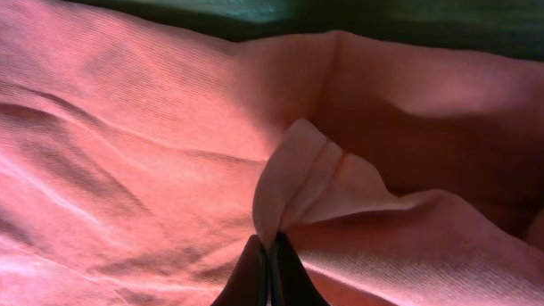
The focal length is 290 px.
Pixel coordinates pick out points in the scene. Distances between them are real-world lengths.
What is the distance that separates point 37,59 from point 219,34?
0.075 m

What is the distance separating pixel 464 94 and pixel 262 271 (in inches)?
3.21

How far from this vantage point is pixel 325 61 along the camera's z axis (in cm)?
9.4

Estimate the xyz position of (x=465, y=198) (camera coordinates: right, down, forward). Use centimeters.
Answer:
(7.4, 1.7, 11.1)

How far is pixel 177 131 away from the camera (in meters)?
0.110

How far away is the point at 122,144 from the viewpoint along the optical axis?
0.119 meters

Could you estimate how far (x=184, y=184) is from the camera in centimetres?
12.6

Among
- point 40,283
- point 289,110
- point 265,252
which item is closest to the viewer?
point 265,252

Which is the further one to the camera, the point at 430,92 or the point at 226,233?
the point at 226,233

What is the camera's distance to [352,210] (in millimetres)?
96

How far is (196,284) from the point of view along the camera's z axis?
145 mm

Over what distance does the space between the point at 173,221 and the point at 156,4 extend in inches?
3.67

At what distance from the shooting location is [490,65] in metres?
0.087

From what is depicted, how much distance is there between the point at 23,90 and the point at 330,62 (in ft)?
0.403

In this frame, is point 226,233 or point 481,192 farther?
point 226,233

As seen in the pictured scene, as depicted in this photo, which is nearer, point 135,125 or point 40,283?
point 135,125

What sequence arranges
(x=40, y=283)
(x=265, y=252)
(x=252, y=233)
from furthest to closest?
(x=40, y=283) → (x=252, y=233) → (x=265, y=252)

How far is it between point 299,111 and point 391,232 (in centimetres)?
5.1

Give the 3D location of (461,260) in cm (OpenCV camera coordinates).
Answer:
(6.0, 3.4, 9.2)

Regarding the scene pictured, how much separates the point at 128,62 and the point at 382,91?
0.089 m

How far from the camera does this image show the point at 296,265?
0.071m

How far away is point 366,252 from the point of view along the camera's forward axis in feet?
0.308

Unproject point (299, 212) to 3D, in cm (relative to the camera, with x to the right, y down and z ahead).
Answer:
(0.9, 1.9, 9.4)
